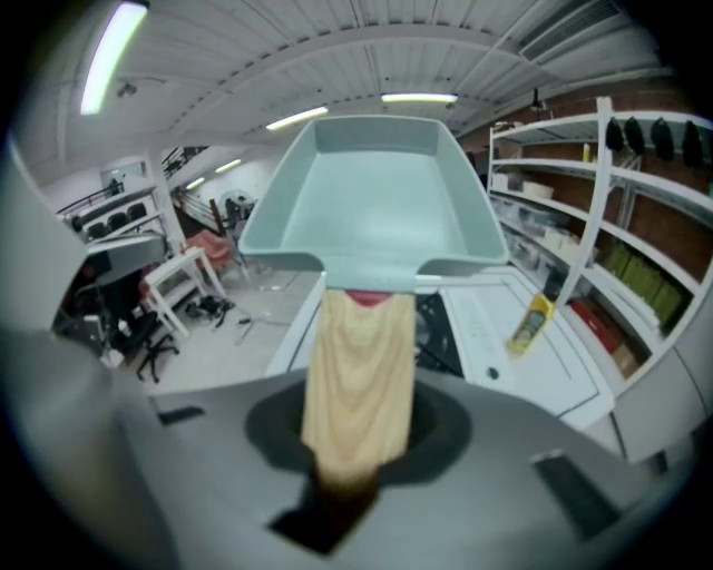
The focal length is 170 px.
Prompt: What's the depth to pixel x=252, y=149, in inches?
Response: I'd estimate 157.3 in.

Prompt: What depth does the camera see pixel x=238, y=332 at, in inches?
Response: Estimated at 57.4 in.

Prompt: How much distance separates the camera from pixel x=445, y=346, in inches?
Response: 9.6 in from the camera.

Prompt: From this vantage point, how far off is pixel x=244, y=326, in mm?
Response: 1518 mm from the camera.

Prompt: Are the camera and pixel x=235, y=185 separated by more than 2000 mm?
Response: yes

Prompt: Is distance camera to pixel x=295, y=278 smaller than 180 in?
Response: yes

